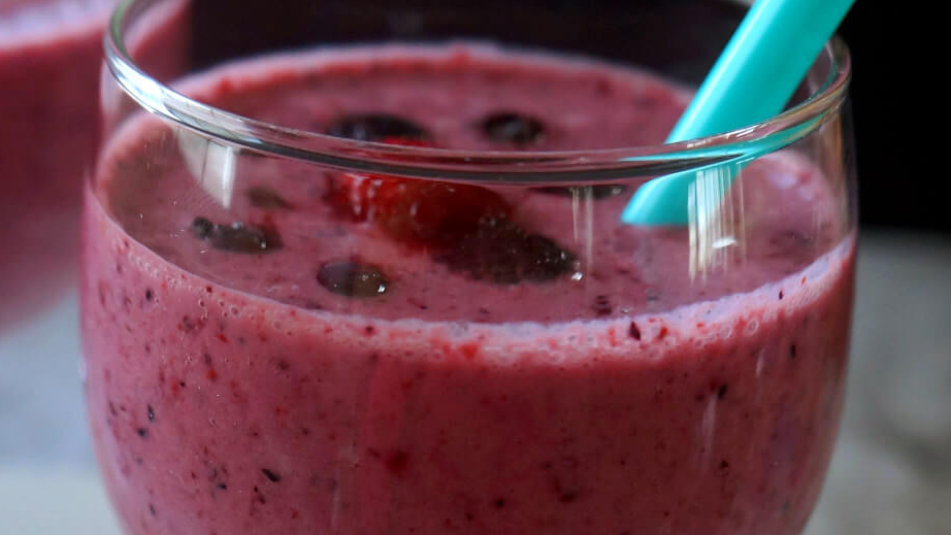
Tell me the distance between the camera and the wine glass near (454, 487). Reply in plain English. Roughly 30.4 cm.
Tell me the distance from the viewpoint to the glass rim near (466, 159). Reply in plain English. Roughly 28.9 cm.
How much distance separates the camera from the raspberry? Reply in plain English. I'd estimate 29.9 cm.
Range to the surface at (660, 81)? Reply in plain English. It's 36.4 cm away.
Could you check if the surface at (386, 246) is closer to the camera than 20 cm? Nope
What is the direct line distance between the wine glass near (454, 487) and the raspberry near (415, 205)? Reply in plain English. Just about 3.1 cm.
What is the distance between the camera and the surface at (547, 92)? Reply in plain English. The surface at (547, 92) sits about 35.8 cm away.
